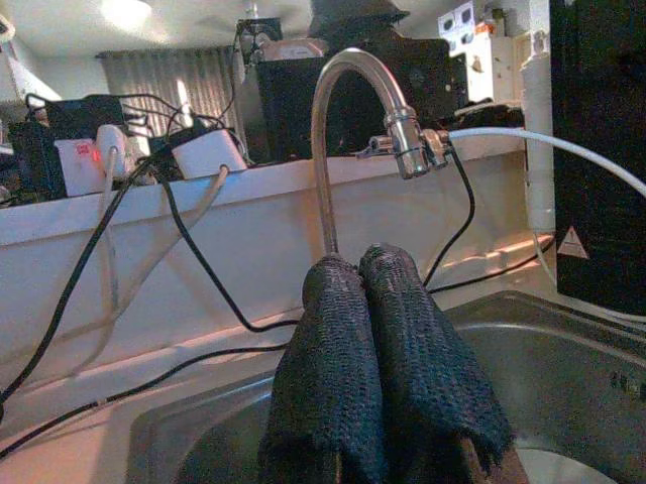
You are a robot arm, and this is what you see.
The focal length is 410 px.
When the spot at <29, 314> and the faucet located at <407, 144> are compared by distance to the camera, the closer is the faucet located at <407, 144>.
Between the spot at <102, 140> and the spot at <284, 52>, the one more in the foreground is the spot at <102, 140>.
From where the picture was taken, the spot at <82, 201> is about 42.3 cm away.
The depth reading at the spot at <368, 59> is 34.6 cm.
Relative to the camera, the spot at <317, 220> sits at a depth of 54.5 cm.
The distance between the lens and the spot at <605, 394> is 46.0 cm.
